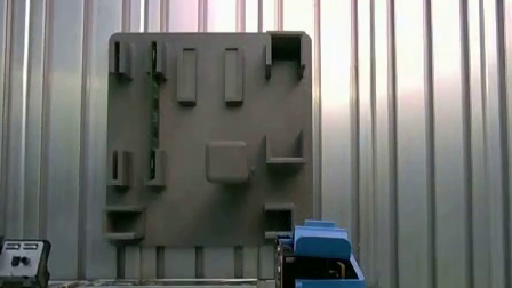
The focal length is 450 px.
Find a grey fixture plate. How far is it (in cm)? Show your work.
Position in the image: (209, 121)
Edge pixels: (209, 33), (209, 245)
Apparent size = 245 - 33 = 212 px
Physical size ~ 21.5 cm
Depth = focal length * physical size / apparent size = 450 * 21.5 / 212 = 45.6 cm
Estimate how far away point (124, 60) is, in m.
0.434
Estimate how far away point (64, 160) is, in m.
0.456
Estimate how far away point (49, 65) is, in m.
0.460
